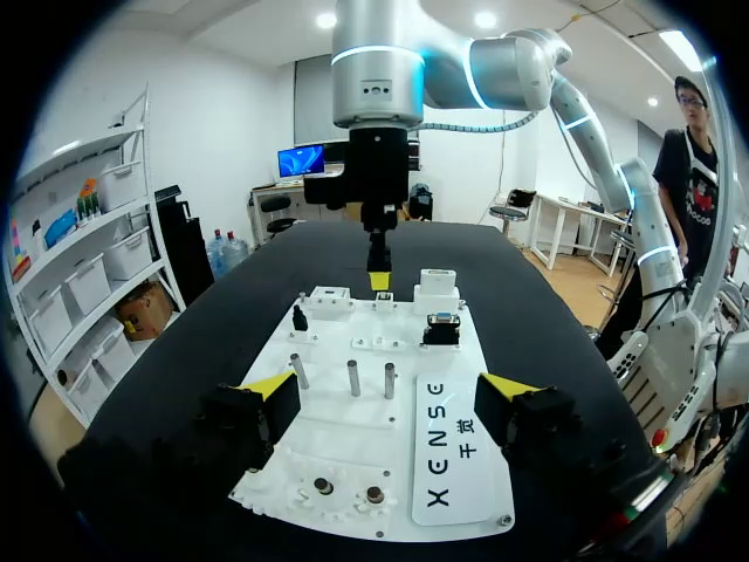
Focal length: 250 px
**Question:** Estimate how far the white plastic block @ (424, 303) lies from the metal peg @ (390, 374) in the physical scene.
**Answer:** 14.4 cm

